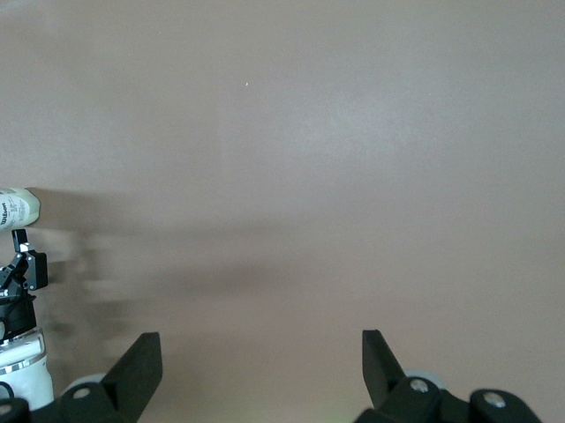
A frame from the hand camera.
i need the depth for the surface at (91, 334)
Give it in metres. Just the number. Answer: 0.658
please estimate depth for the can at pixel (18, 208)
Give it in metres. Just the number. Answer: 0.573
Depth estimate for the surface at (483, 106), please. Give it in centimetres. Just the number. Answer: 58.4
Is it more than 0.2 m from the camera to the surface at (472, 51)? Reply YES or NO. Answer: YES
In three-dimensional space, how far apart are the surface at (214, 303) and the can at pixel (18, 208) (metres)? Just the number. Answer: 0.371
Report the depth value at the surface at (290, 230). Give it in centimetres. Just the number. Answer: 62.1
